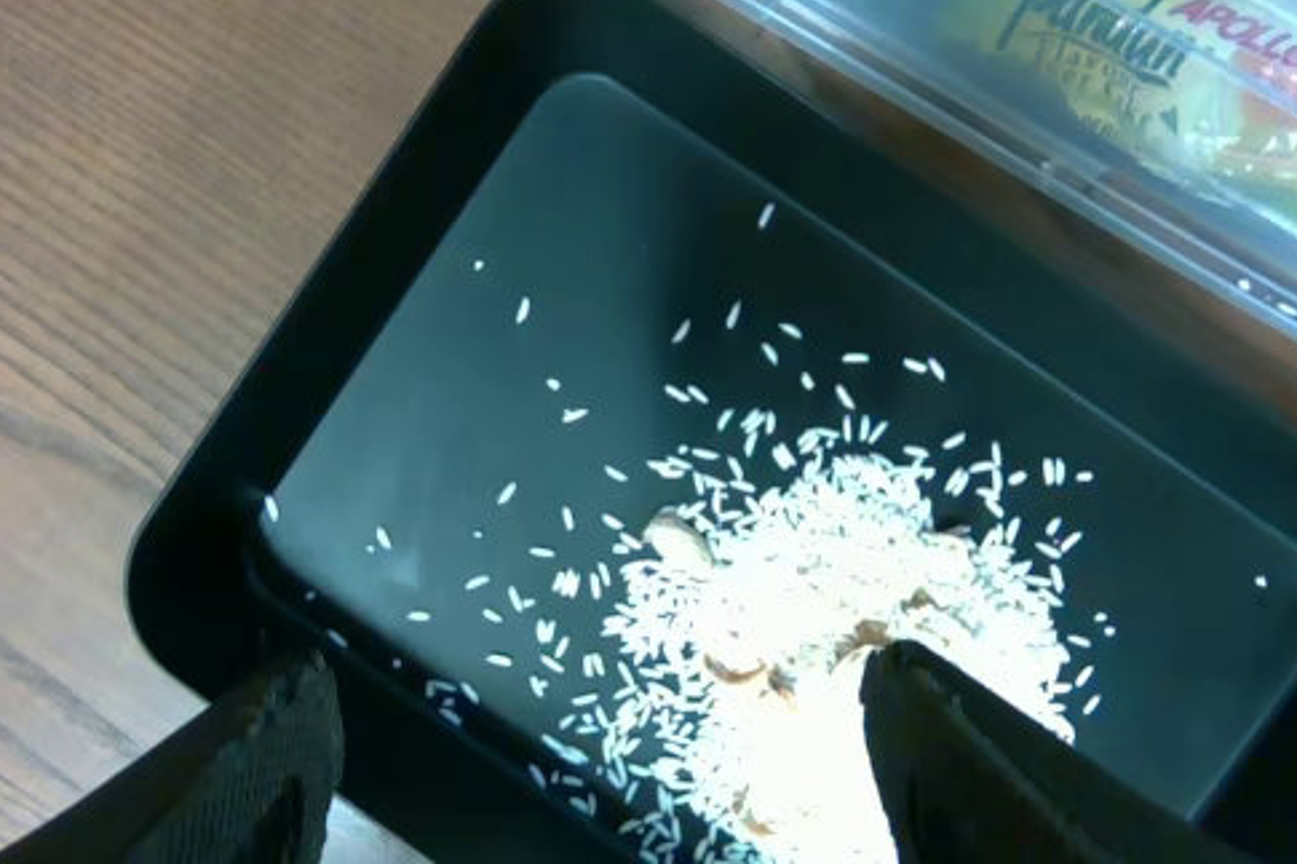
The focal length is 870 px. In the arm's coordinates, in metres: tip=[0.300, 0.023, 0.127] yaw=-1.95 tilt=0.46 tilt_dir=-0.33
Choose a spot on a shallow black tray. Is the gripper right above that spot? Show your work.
Shallow black tray: pixel (600, 151)
Spot straight below the gripper: (600, 515)
Offset right in the image ≈ 0.000 m
Offset up in the image ≈ 0.096 m
Image right, in the arm's axes = (cos(yaw), sin(yaw)) = (cos(-1.95), sin(-1.95)) = (-0.370, -0.929)
Image up, in the arm's axes = (-sin(yaw), cos(yaw)) = (0.929, -0.370)
Move = offset right × image right + offset up × image up = 0.000 × (-0.370, -0.929) + 0.096 × (0.929, -0.370) = (0.089, -0.036) m
Goal = tip + move = (0.300, 0.023) + (0.089, -0.036) = (0.389, -0.013) m
Length of the move = √(0.089² + (-0.036)²) = 0.096 m
Lined up (within 0.02 m)? 0.096 ≥ 0.02, so no
